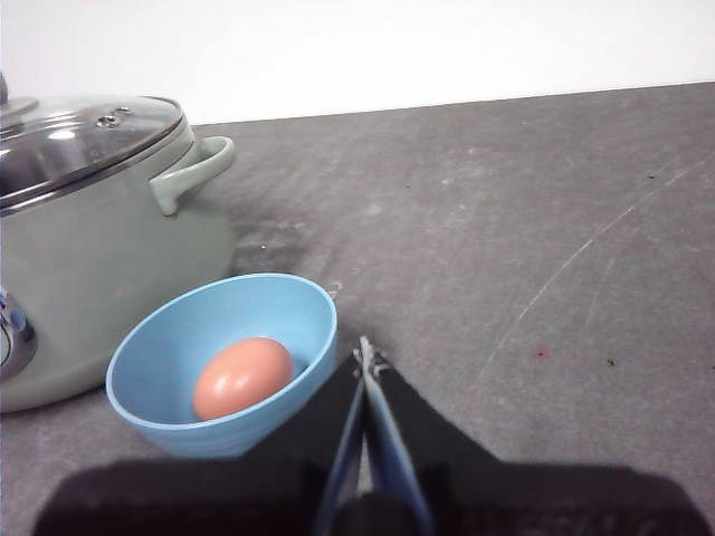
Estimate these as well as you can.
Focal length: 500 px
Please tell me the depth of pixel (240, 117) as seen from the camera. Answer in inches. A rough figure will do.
about 33 in

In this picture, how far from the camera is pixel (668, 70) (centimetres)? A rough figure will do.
about 65 cm

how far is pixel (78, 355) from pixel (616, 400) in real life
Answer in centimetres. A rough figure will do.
about 30 cm

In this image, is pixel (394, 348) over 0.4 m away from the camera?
no

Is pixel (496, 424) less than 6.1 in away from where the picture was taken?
no

